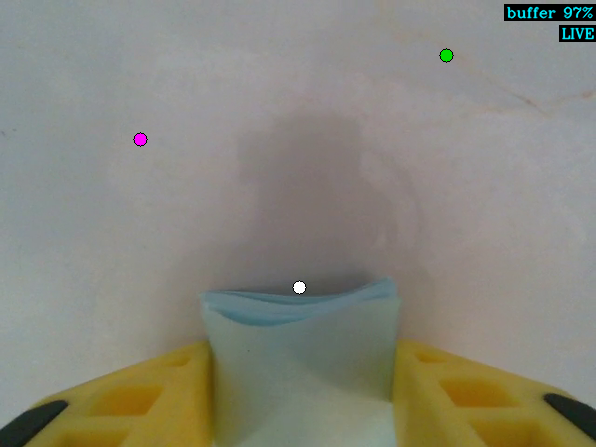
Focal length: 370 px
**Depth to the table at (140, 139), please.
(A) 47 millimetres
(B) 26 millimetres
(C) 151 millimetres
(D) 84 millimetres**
D

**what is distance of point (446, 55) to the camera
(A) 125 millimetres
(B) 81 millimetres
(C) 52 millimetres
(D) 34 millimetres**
B

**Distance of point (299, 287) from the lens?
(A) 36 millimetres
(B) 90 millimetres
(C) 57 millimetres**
B

